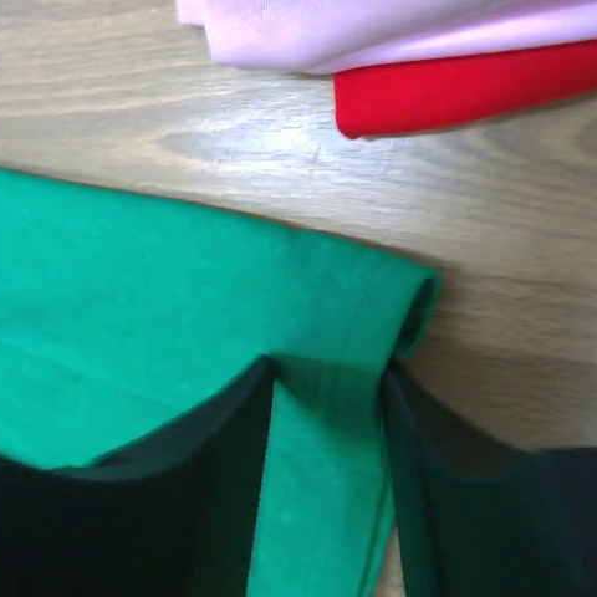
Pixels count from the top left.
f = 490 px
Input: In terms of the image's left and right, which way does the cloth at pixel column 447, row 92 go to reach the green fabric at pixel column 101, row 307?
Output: Left
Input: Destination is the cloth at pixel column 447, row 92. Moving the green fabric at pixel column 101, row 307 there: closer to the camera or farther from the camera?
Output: Closer
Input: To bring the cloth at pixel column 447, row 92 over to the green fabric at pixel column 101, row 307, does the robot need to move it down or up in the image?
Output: Down
